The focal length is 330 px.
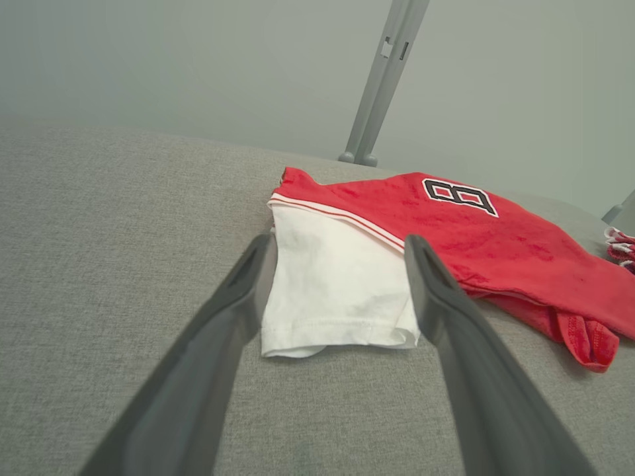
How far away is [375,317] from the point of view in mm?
218

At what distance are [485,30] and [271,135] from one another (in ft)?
1.59

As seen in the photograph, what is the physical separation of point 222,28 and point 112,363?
1.884 ft

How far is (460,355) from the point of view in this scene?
0.07m

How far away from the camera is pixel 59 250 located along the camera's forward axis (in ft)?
0.73

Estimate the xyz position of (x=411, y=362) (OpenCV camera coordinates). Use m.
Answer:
(0.066, 0.088, 0.227)

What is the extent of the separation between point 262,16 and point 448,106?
434mm

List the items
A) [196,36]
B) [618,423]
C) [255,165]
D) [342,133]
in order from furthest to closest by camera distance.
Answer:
[342,133]
[196,36]
[255,165]
[618,423]

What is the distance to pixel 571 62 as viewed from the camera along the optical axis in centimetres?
66.9

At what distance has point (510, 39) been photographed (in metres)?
0.62

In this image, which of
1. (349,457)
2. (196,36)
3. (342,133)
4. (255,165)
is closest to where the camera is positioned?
(349,457)

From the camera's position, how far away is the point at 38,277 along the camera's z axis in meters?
0.21

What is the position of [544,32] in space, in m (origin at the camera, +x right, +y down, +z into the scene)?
(0.469, -0.426, 0.618)

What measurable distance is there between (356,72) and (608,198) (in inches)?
37.96

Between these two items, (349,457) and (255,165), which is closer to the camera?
(349,457)

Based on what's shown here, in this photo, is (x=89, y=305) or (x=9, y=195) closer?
(x=89, y=305)

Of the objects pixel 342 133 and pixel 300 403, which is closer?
pixel 300 403

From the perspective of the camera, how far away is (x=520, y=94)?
707 mm

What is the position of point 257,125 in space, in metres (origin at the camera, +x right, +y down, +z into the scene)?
(-0.127, -0.240, 0.688)

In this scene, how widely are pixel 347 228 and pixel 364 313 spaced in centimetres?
6.9

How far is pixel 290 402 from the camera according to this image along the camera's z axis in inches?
7.50

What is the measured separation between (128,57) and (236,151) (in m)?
0.36

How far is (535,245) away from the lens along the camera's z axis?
29.2 centimetres
